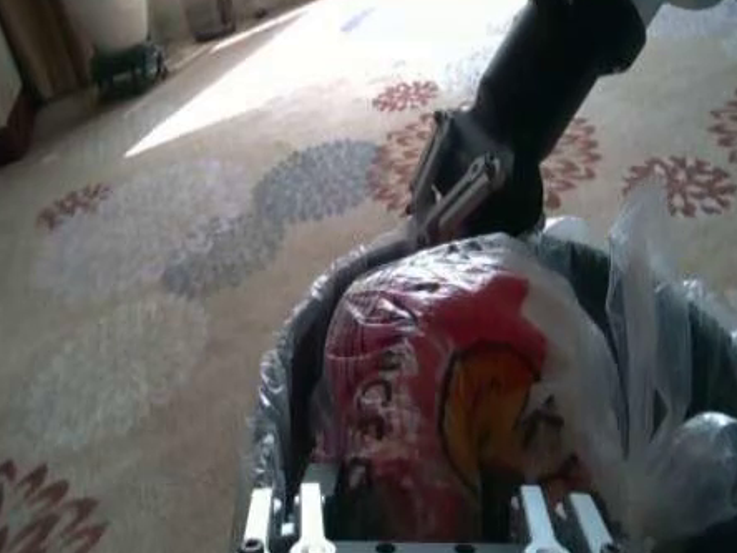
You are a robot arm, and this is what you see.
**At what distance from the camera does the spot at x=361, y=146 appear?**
That's 150.1 cm.

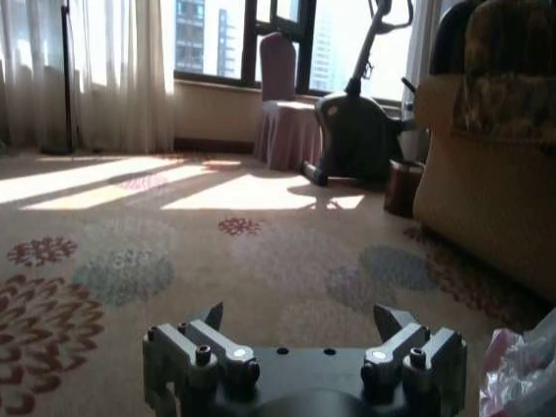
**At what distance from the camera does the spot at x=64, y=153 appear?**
That's 244.1 cm.

